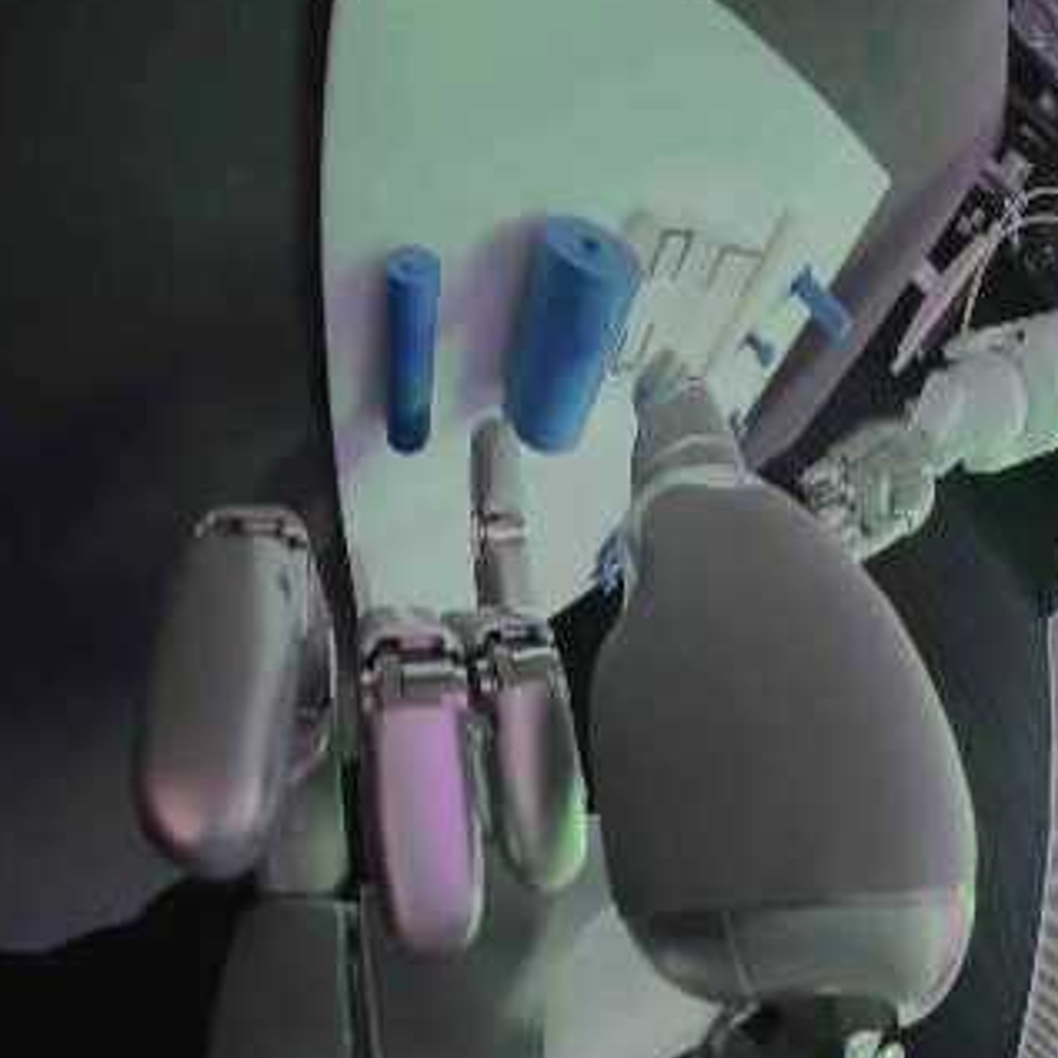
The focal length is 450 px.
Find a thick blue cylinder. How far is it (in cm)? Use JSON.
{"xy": [552, 332], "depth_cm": 12.5}
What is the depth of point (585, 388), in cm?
14.1
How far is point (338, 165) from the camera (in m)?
0.071
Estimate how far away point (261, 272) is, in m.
0.077
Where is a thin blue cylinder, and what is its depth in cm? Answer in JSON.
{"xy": [412, 348], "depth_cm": 10.2}
